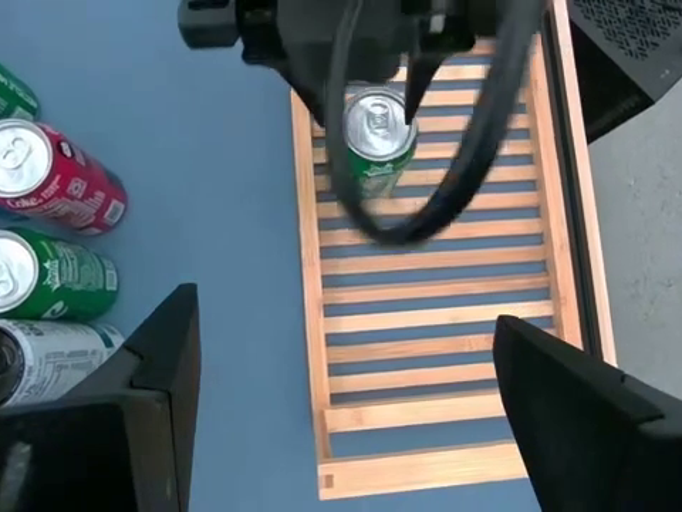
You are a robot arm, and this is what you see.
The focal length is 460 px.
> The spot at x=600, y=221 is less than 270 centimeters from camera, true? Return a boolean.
True
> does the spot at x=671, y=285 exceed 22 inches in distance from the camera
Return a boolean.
True
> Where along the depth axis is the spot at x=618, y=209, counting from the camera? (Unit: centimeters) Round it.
I'd say 134 centimeters.
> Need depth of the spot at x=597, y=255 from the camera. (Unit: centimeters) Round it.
44 centimeters, roughly.
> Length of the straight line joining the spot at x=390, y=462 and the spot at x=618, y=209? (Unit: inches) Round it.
That's roughly 54 inches.
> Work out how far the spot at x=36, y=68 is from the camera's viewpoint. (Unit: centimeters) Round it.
I'd say 44 centimeters.
